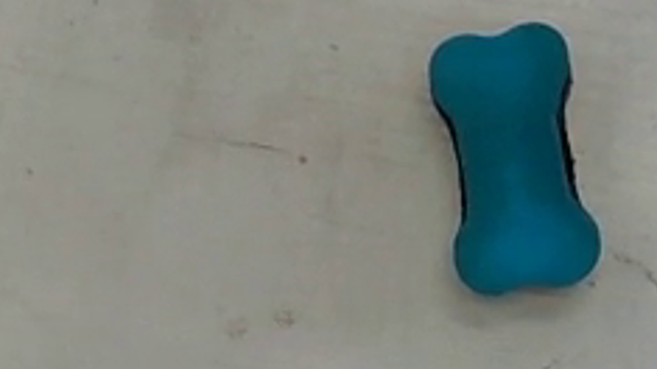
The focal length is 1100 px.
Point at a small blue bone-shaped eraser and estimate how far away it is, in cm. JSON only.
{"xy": [499, 90], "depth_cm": 29.4}
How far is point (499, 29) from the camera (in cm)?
31.6
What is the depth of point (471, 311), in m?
0.32
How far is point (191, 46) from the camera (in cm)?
34.2
